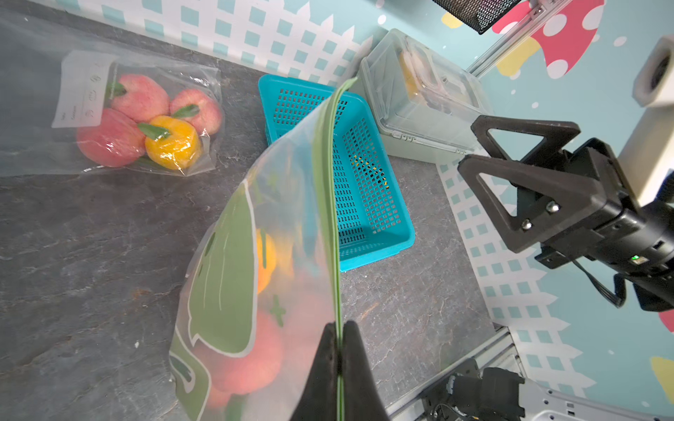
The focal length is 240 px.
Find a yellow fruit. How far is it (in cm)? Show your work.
Position in the image: (174, 151)
Edge pixels: (167, 167), (180, 120)
Span in pixels = √((180 − 167)² + (167 − 120)²) = 49 px
Real span ≈ 7.1 cm
Distance = focal length × real span / span in pixels = 240 × 7.1 / 49 = 34.8 cm
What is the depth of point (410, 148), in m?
0.66
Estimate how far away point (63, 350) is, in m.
0.27
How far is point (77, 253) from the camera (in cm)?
29.8
